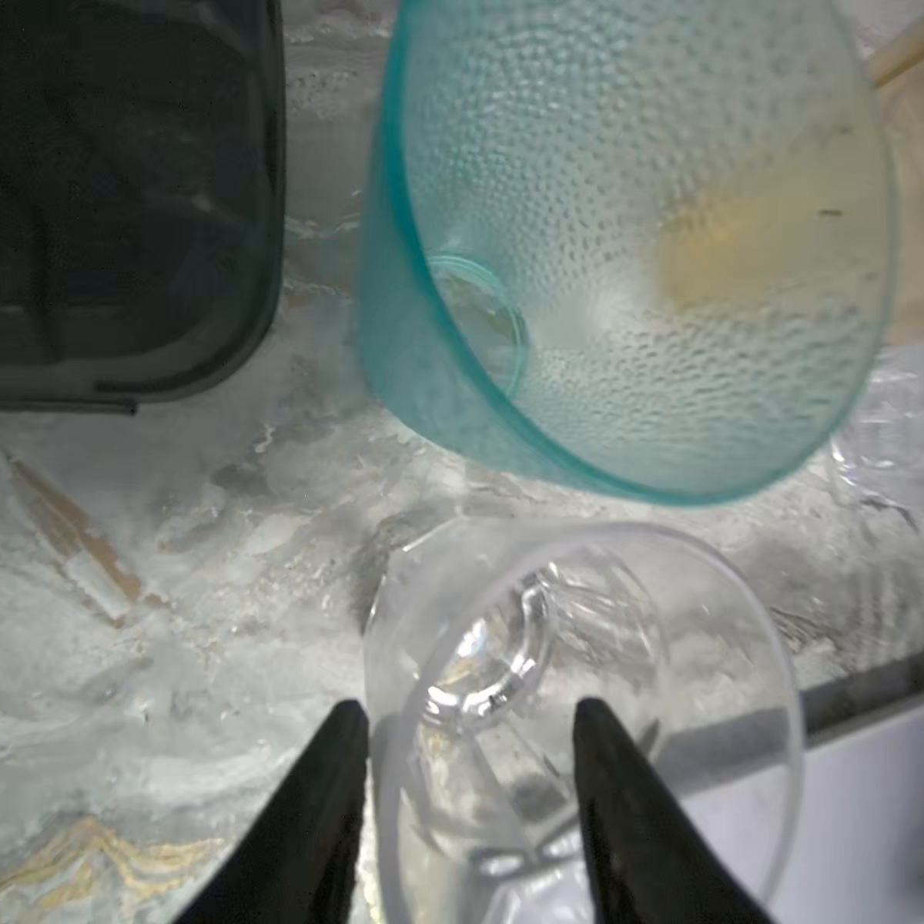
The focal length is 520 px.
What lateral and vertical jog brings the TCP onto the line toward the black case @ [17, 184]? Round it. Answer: Left by 7 cm, up by 8 cm.
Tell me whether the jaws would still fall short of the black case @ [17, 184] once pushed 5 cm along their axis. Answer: No.
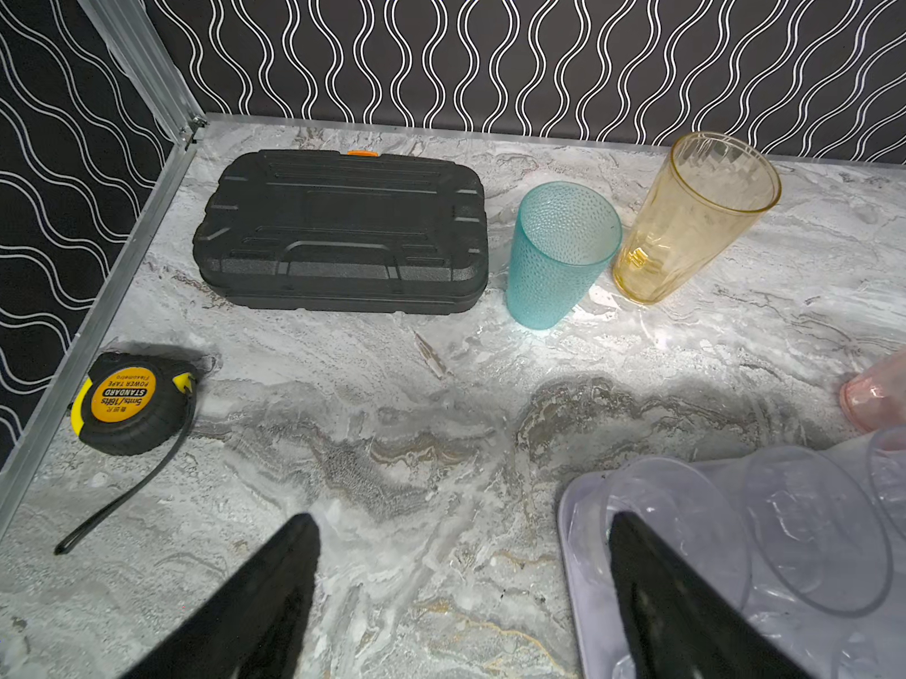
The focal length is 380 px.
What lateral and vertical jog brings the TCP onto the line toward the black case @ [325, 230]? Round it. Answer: Left by 12 cm, up by 1 cm.
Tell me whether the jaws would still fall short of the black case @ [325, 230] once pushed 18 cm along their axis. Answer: Yes.
